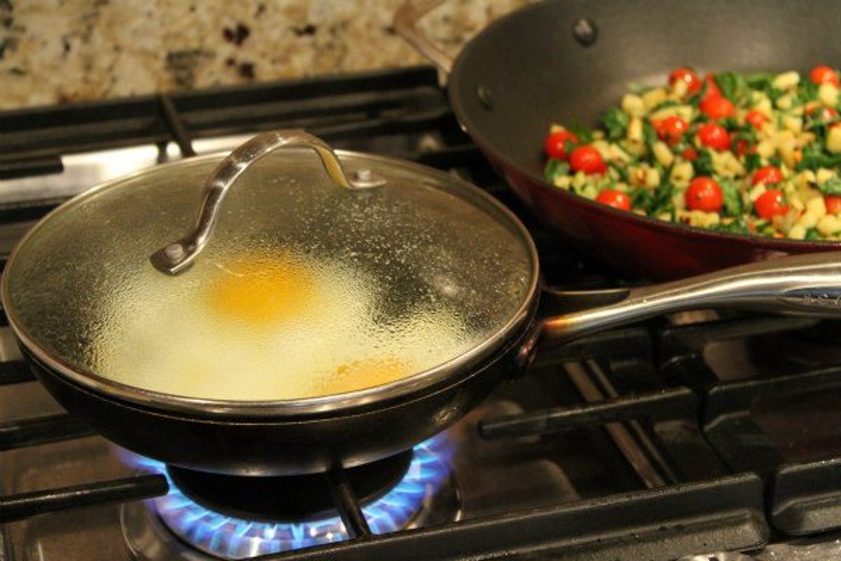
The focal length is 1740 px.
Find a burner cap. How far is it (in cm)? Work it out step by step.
Position in the image: (285, 490)
Endpoints: (187, 495), (402, 476)
Size in the image = sqrt((402 - 187)**2 + (495 - 476)**2) = 216 px
Physical size ~ 9.7 cm
Distance = focal length * physical size / size in the image = 1740 * 9.7 / 216 = 78.1 cm
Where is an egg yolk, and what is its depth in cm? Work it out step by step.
Position in the image: (264, 289)
Endpoints: (208, 295), (314, 284)
Size in the image = sqrt((314 - 208)**2 + (295 - 284)**2) = 107 px
Physical size ~ 4.6 cm
Distance = focal length * physical size / size in the image = 1740 * 4.6 / 107 = 74.8 cm
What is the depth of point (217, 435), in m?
0.692
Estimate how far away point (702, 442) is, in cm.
81.8
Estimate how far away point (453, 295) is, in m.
0.760
